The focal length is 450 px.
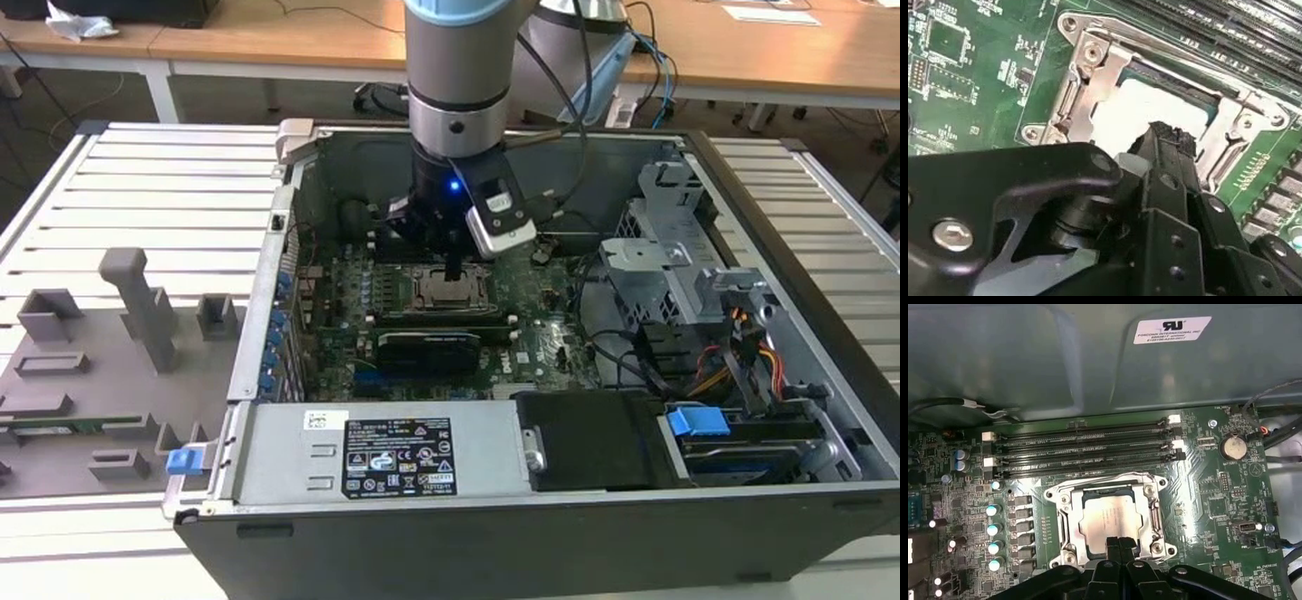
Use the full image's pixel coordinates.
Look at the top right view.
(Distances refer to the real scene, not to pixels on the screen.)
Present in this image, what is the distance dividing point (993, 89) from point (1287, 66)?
0.406 ft

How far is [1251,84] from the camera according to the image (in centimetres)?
17.7

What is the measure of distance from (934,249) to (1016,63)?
135mm

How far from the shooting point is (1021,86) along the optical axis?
0.197m

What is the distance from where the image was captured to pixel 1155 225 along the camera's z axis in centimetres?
9.1

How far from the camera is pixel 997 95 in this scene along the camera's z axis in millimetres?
201

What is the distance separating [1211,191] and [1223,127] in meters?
0.035

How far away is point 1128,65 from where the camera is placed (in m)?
0.178

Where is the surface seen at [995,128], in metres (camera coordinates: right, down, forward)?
(-0.051, -0.009, 0.211)

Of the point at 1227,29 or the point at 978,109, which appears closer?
the point at 1227,29

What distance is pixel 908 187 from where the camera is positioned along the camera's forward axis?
7.6 centimetres

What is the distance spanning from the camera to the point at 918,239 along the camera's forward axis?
0.220ft

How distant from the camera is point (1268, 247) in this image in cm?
11.2

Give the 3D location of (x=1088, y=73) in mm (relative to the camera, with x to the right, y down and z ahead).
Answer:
(-7, -30, 184)

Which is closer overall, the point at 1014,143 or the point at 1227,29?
the point at 1227,29

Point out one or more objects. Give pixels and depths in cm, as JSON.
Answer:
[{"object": "cpu", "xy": [1158, 97], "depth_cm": 18.1}]

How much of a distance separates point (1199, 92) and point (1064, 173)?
96 millimetres

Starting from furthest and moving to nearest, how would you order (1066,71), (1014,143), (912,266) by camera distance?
(1014,143) → (1066,71) → (912,266)
